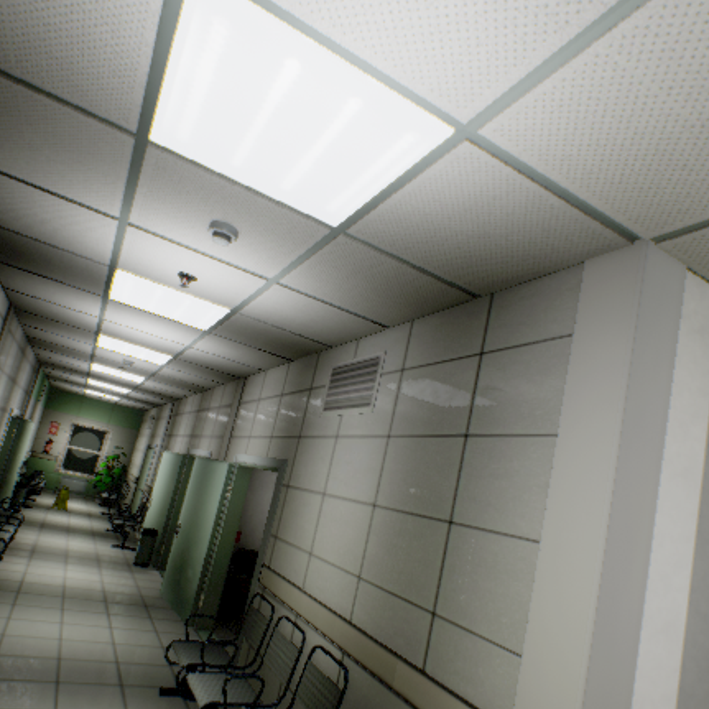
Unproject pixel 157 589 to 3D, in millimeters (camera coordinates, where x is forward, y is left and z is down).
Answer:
(7457, 2969, 3541)

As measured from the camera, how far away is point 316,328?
4.51 meters

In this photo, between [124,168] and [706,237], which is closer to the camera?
[706,237]

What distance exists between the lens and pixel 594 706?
188 centimetres

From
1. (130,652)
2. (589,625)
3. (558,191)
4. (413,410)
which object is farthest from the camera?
(130,652)

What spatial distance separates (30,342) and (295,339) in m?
6.23

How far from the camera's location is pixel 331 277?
3.42 m

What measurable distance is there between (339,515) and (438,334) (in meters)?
1.54

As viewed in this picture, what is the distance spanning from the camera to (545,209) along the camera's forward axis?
2292 millimetres

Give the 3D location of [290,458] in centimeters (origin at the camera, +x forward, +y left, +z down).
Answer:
(510, 64, 104)

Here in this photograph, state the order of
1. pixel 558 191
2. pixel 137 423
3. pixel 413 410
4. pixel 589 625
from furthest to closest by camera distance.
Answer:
pixel 137 423
pixel 413 410
pixel 558 191
pixel 589 625

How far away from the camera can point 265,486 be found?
7.41 metres

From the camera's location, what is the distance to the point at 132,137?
2.42 m

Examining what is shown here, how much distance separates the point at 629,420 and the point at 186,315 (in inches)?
156

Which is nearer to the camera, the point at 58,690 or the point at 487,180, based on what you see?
the point at 487,180

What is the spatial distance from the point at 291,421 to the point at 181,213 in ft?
9.20

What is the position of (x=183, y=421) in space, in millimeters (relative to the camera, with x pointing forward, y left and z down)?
(10855, 3615, 1451)

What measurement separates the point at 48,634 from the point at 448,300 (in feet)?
16.4

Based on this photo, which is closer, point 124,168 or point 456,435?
point 124,168

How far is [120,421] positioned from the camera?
17.6 m

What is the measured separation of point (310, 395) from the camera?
516cm

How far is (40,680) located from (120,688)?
2.05 feet

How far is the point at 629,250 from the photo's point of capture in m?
2.40
